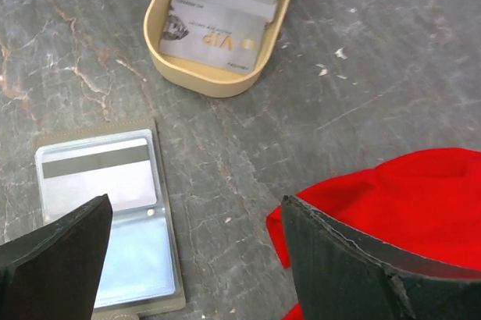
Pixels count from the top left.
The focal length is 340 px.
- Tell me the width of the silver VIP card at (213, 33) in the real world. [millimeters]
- 53 millimeters
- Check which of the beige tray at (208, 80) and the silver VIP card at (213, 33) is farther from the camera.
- the silver VIP card
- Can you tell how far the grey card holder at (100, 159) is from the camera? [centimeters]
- 26.9 centimeters
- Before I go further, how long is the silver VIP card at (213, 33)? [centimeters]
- 8.6 centimeters
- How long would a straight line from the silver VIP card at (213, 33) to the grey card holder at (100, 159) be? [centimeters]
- 14.6 centimeters
